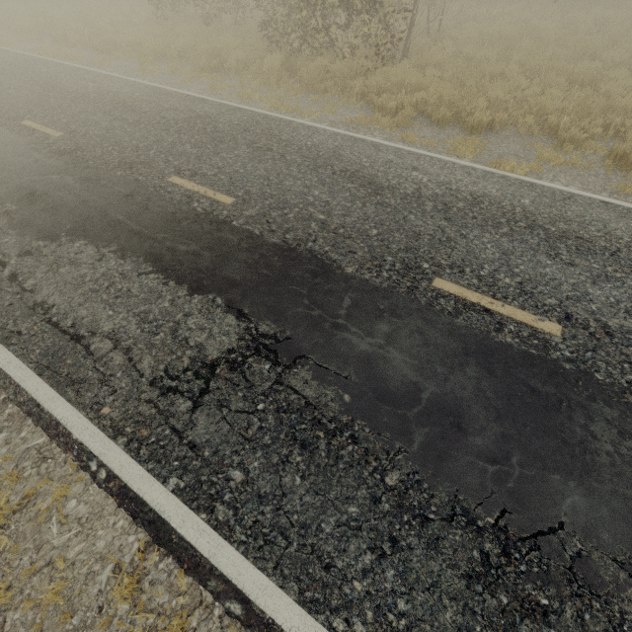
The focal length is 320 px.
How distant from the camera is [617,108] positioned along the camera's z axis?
739 cm

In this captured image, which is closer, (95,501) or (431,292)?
(95,501)

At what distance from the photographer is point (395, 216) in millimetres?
5027

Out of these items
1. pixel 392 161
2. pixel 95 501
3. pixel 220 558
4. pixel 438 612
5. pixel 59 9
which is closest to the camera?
pixel 438 612

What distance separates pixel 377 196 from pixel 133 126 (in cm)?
599

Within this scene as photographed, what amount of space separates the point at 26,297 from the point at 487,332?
5.81m

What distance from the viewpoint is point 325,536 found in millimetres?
2541

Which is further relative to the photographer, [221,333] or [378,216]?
[378,216]

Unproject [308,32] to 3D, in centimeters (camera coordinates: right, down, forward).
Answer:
(-23, -881, 980)

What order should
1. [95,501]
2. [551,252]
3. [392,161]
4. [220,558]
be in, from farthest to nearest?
[392,161], [551,252], [95,501], [220,558]

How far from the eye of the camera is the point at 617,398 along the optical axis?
3.13 meters

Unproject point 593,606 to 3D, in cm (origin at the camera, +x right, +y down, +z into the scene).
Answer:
(198, 207, 225)

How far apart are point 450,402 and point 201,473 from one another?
8.05 ft

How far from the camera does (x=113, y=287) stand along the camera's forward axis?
4.20m

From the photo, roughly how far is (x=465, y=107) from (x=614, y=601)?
30.0 ft

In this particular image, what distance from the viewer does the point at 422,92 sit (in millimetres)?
7930

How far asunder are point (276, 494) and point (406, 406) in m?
1.45

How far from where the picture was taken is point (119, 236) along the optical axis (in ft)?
15.8

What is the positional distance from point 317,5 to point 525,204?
902 centimetres

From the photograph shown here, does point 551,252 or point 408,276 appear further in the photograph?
point 551,252

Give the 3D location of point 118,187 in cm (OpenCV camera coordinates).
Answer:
(-352, -230, 564)

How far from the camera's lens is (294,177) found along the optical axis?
580cm

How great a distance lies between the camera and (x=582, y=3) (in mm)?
16203
